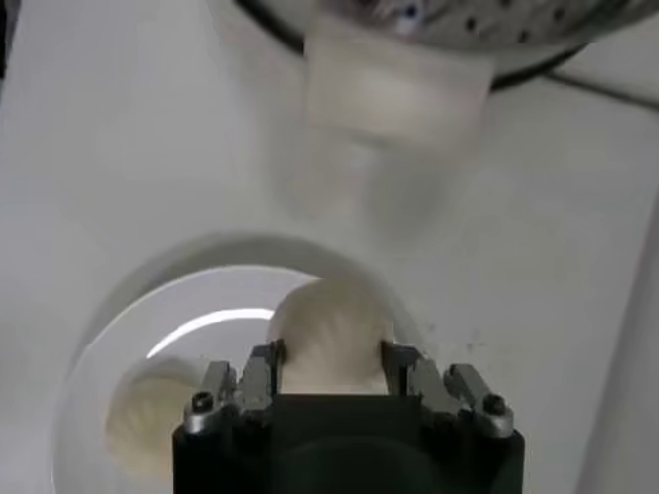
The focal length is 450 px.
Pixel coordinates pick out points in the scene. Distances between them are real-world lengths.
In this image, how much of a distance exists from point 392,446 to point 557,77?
415 millimetres

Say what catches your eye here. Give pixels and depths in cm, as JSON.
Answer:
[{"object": "held bun", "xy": [332, 336], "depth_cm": 22.7}, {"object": "white plate", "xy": [105, 360], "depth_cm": 35.1}]

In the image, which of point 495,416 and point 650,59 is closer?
point 495,416

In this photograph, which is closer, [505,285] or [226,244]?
[226,244]

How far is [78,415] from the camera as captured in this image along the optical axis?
350mm

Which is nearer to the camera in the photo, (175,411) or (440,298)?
(175,411)

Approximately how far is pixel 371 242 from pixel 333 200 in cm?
5.1

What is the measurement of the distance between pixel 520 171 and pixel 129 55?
1.188 ft

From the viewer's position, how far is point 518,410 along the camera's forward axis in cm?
43.7

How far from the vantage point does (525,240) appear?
429 mm

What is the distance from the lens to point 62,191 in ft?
1.186

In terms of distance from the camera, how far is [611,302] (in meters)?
0.448

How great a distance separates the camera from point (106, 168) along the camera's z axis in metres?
0.366

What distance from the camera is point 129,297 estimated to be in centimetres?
37.4

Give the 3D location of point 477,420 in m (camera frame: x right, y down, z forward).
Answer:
(0.050, 0.059, 0.151)

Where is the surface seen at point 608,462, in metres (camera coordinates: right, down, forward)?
(0.276, 0.213, 0.445)

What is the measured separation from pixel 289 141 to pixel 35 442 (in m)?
0.339

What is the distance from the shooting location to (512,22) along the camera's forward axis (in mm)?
262
